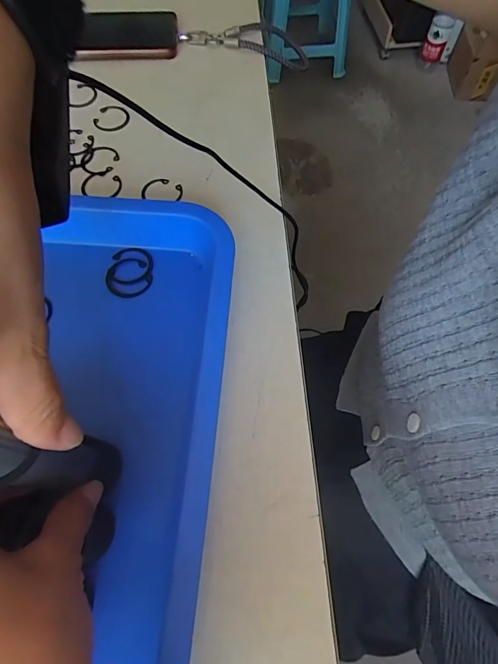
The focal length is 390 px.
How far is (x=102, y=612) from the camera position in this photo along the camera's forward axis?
20.5 centimetres

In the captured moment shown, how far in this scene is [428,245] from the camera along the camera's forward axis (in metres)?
0.225

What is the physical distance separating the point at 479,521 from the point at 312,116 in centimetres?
156.1

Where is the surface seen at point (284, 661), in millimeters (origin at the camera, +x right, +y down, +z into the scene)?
(19, 176, 209)

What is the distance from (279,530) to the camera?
23.6 centimetres

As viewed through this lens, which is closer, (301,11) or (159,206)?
(159,206)

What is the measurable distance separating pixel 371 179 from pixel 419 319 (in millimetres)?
1350

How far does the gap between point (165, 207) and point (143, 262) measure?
0.154 ft

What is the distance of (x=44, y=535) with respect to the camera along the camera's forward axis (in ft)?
0.548

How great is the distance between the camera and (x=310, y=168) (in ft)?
4.555

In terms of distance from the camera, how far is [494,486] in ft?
0.618

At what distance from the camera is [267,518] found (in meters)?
0.239

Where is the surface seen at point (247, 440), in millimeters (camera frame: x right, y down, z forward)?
(-1, 72, 261)

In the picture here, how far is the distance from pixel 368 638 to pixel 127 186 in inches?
19.68

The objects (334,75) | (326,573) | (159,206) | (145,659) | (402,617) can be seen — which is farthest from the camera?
(334,75)

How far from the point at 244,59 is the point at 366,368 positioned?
1.229 feet

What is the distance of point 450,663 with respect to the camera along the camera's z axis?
327 mm

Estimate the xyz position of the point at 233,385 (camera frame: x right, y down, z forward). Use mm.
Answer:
(-11, 38, 277)

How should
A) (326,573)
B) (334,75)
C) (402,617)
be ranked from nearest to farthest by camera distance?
(326,573) < (402,617) < (334,75)

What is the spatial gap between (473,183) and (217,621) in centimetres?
26.8

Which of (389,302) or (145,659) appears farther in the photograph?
(389,302)

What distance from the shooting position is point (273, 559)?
9.00 inches
